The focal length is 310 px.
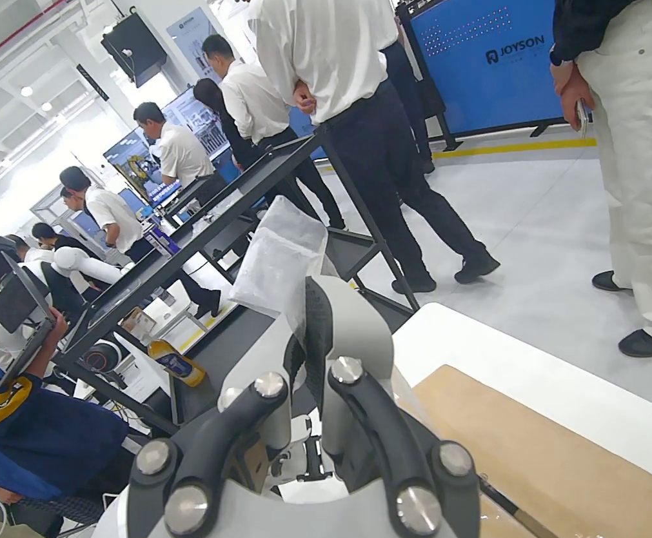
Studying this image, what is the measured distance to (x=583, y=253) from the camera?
4.469 feet

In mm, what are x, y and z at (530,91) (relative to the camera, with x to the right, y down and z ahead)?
(1353, -1169, 2021)

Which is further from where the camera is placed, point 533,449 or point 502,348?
point 502,348

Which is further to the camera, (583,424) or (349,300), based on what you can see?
(583,424)

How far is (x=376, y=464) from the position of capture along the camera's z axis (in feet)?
0.22

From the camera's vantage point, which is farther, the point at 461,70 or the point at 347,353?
the point at 461,70

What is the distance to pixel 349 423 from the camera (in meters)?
0.08

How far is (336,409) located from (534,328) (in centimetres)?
143.5

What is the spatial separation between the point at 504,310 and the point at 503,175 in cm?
122.5

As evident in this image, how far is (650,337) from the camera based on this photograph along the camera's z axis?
94.0cm

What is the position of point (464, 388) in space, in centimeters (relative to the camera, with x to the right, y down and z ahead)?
(19.7, 17.3, 43.6)

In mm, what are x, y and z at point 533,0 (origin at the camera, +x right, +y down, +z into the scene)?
(1151, -1486, 1635)

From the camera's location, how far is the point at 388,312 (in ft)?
3.88

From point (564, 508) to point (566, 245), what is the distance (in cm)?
150.4

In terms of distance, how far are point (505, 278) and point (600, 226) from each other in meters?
0.51

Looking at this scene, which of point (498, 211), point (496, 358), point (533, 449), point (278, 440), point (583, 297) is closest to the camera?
point (278, 440)

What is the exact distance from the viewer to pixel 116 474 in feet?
3.05

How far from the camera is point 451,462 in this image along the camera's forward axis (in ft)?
0.21

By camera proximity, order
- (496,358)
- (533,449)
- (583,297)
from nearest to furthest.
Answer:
1. (533,449)
2. (496,358)
3. (583,297)

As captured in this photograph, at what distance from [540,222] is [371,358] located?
1.93 meters

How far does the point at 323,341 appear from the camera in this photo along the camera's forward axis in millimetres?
100

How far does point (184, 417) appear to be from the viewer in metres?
0.79

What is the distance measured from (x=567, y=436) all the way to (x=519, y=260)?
1384mm
